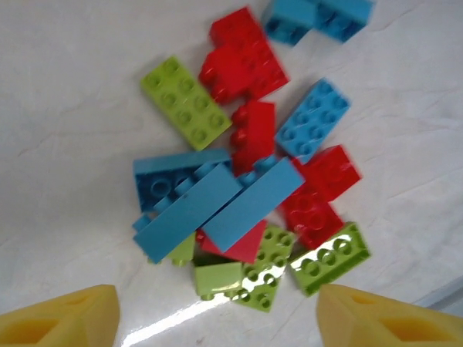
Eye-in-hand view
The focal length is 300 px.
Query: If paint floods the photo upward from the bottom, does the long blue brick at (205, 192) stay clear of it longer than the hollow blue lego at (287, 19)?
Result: no
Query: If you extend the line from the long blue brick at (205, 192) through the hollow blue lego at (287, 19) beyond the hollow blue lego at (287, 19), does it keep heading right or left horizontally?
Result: right
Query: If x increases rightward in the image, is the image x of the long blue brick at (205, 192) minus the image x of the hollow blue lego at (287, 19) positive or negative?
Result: negative
